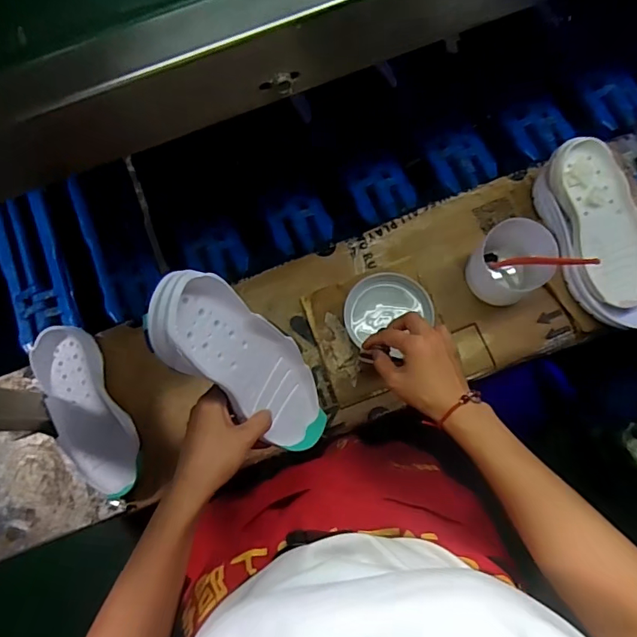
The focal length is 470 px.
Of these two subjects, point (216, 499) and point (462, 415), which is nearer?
point (462, 415)

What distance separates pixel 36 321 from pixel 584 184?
82.4 centimetres

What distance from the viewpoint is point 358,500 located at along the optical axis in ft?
1.42

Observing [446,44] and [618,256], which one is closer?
[618,256]

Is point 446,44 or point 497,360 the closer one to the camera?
point 497,360

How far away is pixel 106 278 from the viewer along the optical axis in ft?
2.45

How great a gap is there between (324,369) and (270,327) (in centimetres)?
21.0

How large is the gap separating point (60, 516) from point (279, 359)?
0.41 m

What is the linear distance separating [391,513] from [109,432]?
38.6 cm

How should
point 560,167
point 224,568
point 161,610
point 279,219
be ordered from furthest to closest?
point 279,219, point 560,167, point 224,568, point 161,610

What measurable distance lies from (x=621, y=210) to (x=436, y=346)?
1.210ft

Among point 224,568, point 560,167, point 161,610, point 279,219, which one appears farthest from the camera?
point 279,219

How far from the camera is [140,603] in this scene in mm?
355

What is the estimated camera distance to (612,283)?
0.64 m

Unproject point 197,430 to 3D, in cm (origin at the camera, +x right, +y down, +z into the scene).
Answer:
(-10.6, 9.8, 40.9)

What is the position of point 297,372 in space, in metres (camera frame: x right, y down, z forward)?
(-0.023, 0.058, 0.497)

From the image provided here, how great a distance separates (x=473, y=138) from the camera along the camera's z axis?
2.528 feet

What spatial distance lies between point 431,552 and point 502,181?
0.55 metres

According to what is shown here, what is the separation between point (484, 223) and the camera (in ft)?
2.26

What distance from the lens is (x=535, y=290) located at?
0.66 m

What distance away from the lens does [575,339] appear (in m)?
0.65

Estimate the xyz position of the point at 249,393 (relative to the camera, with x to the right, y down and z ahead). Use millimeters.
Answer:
(-67, 73, 455)

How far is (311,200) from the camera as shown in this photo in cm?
74.2
